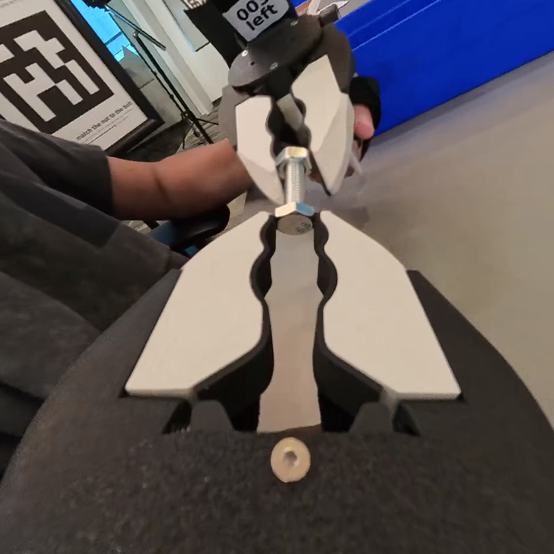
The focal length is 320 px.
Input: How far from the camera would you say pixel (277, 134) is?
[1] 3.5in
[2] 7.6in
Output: [2] 7.6in
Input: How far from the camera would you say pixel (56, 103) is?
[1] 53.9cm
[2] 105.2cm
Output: [1] 53.9cm
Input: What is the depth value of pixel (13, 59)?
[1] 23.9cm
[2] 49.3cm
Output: [2] 49.3cm
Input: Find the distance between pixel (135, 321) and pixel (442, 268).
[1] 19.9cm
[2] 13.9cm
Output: [1] 19.9cm
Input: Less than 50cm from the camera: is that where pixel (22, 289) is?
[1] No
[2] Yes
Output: [2] Yes
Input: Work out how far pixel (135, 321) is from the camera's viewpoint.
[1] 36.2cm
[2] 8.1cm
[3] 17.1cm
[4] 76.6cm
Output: [2] 8.1cm
